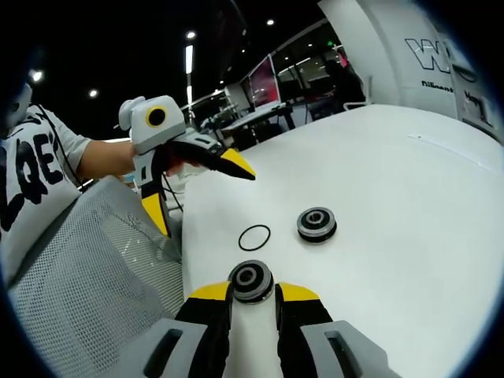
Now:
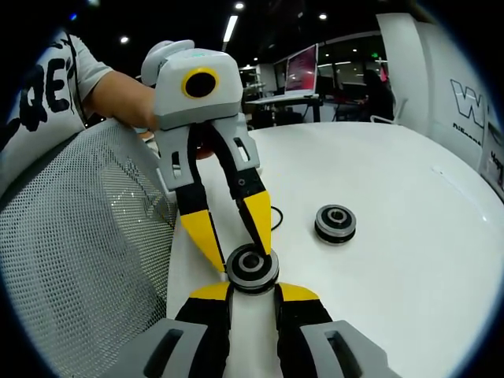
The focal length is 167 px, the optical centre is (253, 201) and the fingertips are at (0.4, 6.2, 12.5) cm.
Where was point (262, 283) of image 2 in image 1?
[258, 292]
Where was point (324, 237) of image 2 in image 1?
[308, 239]
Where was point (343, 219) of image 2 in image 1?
[321, 218]
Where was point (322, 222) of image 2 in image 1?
[303, 227]
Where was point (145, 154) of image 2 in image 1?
[138, 203]
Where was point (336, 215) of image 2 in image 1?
[314, 217]
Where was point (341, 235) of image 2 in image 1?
[322, 233]
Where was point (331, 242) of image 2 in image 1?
[315, 242]
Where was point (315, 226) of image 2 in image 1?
[298, 232]
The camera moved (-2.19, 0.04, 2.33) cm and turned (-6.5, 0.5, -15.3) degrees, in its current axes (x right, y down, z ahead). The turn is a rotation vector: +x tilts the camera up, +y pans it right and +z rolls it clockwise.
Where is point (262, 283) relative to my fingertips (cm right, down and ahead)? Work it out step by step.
In image 1: (258, 292)
Lens distortion: too large to triangulate
Estimated depth ≈ 10.8 cm
Right of the camera ≈ 0.7 cm
Down from the camera ≈ 5.8 cm
From the fingertips = (right, down, depth) − fingertips = (0.7, 5.8, 10.8) − (0.4, 6.2, 12.5) = (0.3, -0.4, -1.7) cm
Would closing now pinch that exact spot? yes
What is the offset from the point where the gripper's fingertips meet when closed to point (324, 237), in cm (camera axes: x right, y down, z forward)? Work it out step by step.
In image 1: (308, 239)
Lens distortion: too large to triangulate
Estimated depth ≈ 14.1 cm
Right of the camera ≈ 6.6 cm
Down from the camera ≈ 3.4 cm
From the fingertips = (right, down, depth) − fingertips = (6.6, 3.4, 14.1) − (0.4, 6.2, 12.5) = (6.2, -2.8, 1.6) cm
Would closing now pinch that exact spot? no
